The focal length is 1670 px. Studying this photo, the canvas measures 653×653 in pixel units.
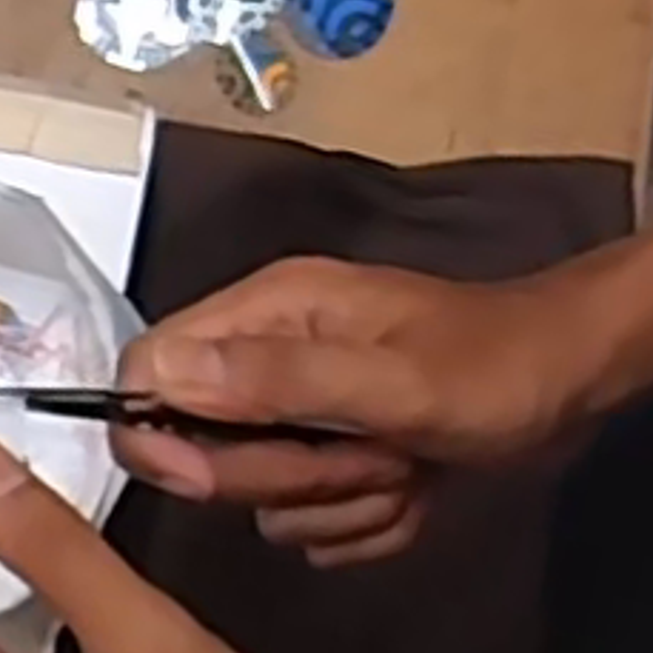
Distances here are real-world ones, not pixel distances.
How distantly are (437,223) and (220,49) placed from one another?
0.432 ft

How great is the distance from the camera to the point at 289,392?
415 mm

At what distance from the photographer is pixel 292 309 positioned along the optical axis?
0.437 meters

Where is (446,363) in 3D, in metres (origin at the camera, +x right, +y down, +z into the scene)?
(0.030, 0.009, 0.427)

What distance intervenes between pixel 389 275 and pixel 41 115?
0.210 m

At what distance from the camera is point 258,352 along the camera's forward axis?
41.9 centimetres

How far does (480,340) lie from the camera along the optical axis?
438mm

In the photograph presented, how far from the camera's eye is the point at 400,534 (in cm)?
46.5

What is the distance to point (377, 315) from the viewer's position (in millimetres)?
434

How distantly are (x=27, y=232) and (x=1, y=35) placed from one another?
0.252 meters

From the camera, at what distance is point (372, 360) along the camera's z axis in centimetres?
42.3

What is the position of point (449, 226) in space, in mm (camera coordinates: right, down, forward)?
(56, -46, 776)

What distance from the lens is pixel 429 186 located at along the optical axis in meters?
0.782

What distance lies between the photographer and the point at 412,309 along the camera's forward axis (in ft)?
1.433

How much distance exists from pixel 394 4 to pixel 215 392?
433 millimetres

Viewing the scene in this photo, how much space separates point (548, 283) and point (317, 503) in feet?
0.283

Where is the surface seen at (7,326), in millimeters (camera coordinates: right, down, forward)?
(-112, 0, 583)
